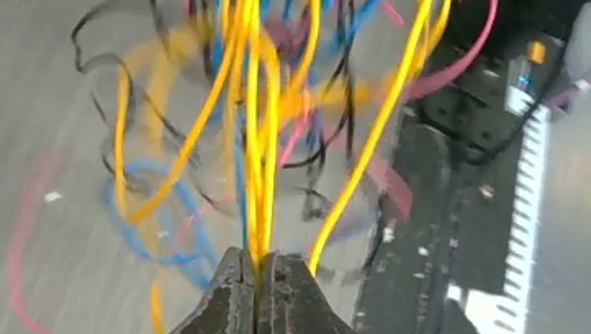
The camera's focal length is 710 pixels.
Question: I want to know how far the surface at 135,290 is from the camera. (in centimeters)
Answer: 37.7cm.

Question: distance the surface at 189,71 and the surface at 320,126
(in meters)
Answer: 0.093m.

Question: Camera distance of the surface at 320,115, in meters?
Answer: 0.468m.

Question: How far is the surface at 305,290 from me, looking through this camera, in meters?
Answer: 0.116m.

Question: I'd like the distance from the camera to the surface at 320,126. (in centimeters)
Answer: 46.5cm.

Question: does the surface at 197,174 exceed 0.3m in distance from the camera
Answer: Yes.

